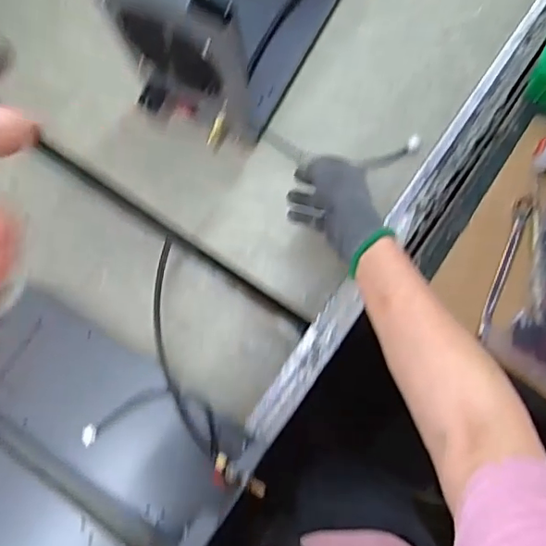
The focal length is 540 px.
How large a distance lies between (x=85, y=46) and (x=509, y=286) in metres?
0.619

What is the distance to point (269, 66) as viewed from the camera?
713 millimetres

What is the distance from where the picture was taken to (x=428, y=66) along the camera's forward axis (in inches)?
28.84

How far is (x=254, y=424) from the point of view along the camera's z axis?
0.626 meters

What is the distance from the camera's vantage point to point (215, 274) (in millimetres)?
682

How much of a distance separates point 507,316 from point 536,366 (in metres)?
0.069

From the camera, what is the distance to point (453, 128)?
2.346 feet

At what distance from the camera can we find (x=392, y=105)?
72.3cm

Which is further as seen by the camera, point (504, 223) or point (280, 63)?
point (280, 63)

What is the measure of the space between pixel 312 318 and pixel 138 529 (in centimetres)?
31.7

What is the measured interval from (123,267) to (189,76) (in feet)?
0.786

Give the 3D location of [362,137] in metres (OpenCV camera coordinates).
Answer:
(0.119, -0.177, 0.713)

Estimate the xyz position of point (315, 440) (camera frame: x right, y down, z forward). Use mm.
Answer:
(49, 196, 607)

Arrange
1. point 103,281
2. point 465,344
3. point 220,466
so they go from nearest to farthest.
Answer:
point 465,344 → point 220,466 → point 103,281

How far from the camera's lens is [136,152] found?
71.4cm

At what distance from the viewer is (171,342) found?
65.0 centimetres

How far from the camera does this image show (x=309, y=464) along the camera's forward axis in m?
0.596

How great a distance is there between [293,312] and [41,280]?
30.6cm

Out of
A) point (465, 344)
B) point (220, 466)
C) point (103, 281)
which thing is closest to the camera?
point (465, 344)

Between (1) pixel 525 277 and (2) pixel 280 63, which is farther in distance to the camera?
(2) pixel 280 63

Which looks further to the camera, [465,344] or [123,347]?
[123,347]

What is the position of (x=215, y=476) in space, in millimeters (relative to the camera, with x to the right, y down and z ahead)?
(-66, 233, 604)

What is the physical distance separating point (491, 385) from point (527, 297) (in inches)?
11.81
